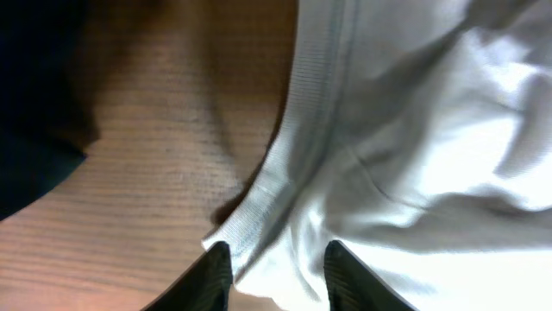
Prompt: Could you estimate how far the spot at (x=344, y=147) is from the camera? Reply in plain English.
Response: In camera coordinates, the spot at (x=344, y=147) has a depth of 10.3 centimeters.

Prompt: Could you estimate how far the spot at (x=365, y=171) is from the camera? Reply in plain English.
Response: In camera coordinates, the spot at (x=365, y=171) has a depth of 10.6 centimeters.

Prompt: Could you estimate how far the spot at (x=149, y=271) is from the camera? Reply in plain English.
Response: In camera coordinates, the spot at (x=149, y=271) has a depth of 14.5 centimeters.

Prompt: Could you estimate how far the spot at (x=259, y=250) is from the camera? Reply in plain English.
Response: In camera coordinates, the spot at (x=259, y=250) has a depth of 12.8 centimeters.

